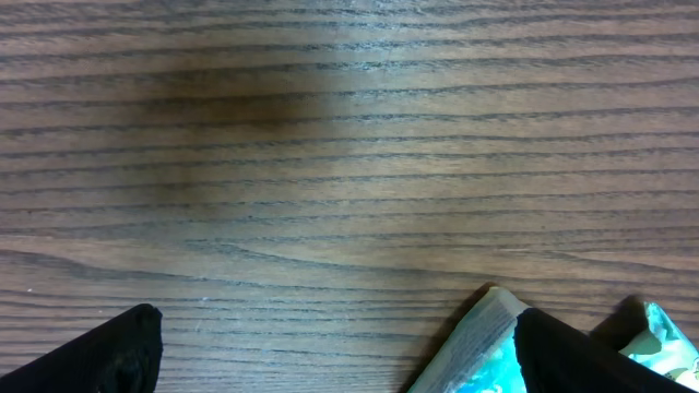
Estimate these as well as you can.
From where the camera sits, does the spot at pixel (659, 203) lie nearer than the spot at pixel (58, 127)?
No.

What's the distance between the spot at pixel (25, 355) and the spot at pixel (213, 274)?
7.5 cm.

How far is the spot at pixel (25, 355) from me, looking through this camera?
13.0 cm.

